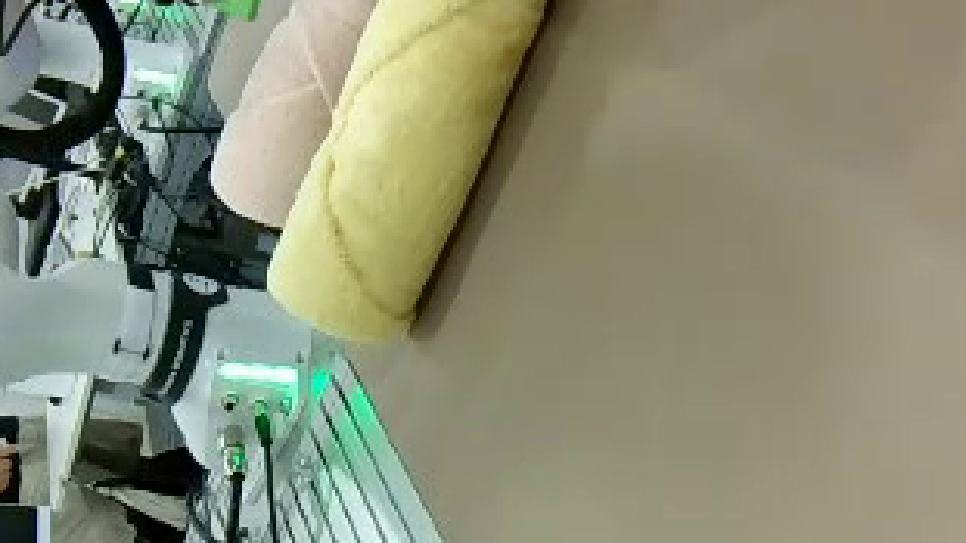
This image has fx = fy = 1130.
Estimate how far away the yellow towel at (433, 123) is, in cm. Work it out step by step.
Real size ≈ 7.2 cm
Endpoints: (346, 89), (485, 144)
Size in the image = √((485 − 346)² + (144 − 89)²) = 149 px
Distance = focal length × real size ÷ size in the image = 1130 × 7.2 ÷ 149 = 54.6 cm
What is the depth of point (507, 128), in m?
0.547
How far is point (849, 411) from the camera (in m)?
0.318
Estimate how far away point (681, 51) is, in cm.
43.1
